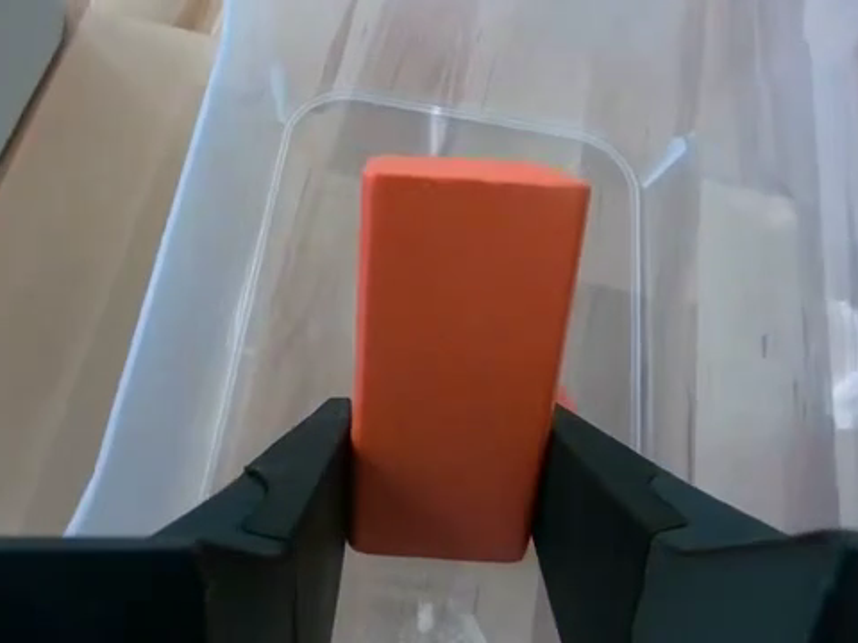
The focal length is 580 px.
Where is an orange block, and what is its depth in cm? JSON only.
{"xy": [474, 224], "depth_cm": 7.6}
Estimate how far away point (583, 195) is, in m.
0.074
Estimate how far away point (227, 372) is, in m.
0.164
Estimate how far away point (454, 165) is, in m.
0.081
